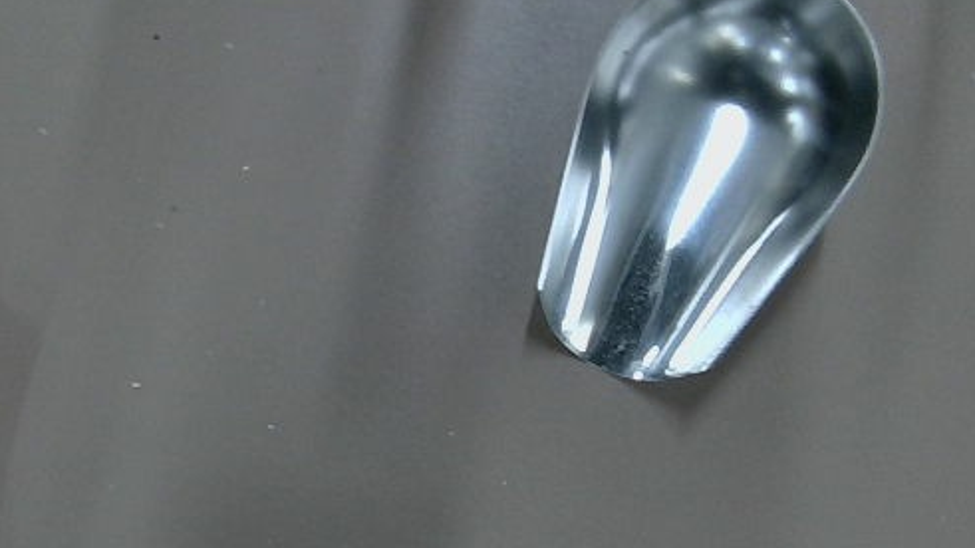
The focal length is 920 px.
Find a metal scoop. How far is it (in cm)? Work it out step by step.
Position in the image: (731, 106)
Edges: (586, 94), (856, 171)
Size in the image = √((856 − 586)² + (171 − 94)²) = 281 px
Actual size ≈ 9.6 cm
Distance = focal length × actual size ÷ size in the image = 920 × 9.6 ÷ 281 = 31.4 cm
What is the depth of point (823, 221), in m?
0.317
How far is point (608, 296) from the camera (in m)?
0.331
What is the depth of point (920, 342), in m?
0.338
